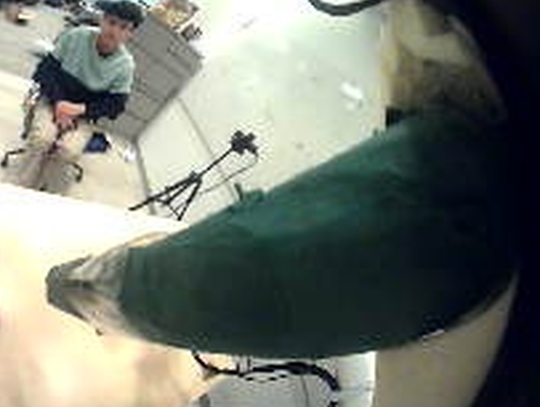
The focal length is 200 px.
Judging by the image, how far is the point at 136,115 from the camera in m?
1.883

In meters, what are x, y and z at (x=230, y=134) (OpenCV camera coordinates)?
(-0.290, -0.568, 1.622)

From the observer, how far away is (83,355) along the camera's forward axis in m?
0.241

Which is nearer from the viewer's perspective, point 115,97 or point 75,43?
point 75,43

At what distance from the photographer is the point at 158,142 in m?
1.922

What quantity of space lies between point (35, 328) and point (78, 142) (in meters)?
1.032

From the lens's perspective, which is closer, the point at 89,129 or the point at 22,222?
the point at 22,222

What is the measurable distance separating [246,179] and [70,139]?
1195 millimetres

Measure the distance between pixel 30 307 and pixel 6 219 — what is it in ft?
0.812

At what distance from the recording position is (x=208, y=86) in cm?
181.6

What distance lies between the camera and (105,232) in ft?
1.587

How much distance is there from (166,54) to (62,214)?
200.3cm

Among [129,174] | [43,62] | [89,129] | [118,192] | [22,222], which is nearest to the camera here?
[22,222]

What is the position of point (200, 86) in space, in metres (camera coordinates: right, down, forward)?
(-0.585, -1.229, 1.858)

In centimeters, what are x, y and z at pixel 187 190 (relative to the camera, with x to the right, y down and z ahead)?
(-71.0, -12.8, 168.9)

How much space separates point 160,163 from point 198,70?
3.802ft

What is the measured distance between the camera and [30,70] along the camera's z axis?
2.988 ft

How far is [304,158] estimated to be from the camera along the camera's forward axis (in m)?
1.371

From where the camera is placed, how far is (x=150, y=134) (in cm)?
201.1

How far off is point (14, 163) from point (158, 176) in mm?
1360

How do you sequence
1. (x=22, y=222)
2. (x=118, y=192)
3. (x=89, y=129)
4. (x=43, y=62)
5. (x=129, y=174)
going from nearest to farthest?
(x=22, y=222), (x=43, y=62), (x=89, y=129), (x=118, y=192), (x=129, y=174)

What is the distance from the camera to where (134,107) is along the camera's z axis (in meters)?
1.785

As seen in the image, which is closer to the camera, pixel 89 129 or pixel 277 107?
pixel 89 129
